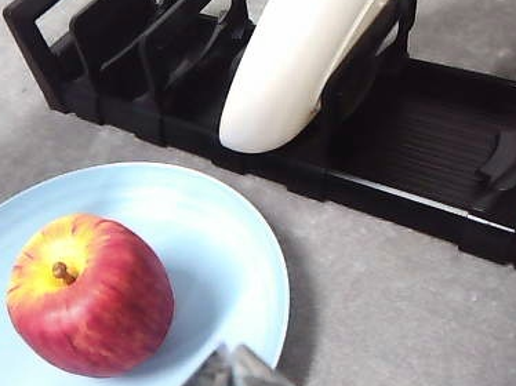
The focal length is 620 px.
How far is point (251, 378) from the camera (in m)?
0.112
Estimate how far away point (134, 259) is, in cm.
26.6
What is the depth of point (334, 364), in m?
0.289
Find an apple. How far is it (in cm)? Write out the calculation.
Location: (90, 301)
Endpoints: (16, 259), (166, 333)
Size in pixels = √((166 - 16)² + (333 - 259)²) = 167 px
Real size ≈ 7.4 cm
Distance = focal length · real size / size in pixels = 620 · 7.4 / 167 = 27.5 cm
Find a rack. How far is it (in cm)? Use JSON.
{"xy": [439, 149], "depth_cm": 35.2}
